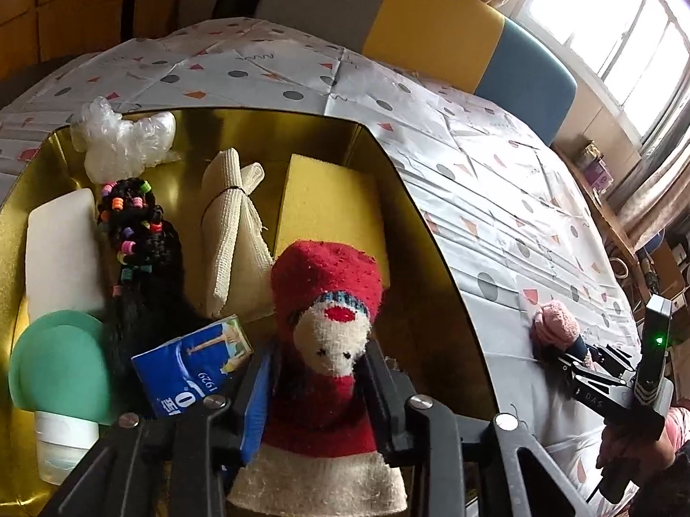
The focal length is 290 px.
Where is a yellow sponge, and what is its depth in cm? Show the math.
Pixel: (329, 201)
Endpoints: (281, 205), (383, 232)
Apparent span = √((383 - 281)² + (232 - 205)²) = 106 px
Actual span ≈ 6.8 cm
Depth = focal length · actual span / apparent span = 290 · 6.8 / 106 = 18.6 cm
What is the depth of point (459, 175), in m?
0.348
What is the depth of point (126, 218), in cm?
13.7
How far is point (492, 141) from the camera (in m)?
0.500
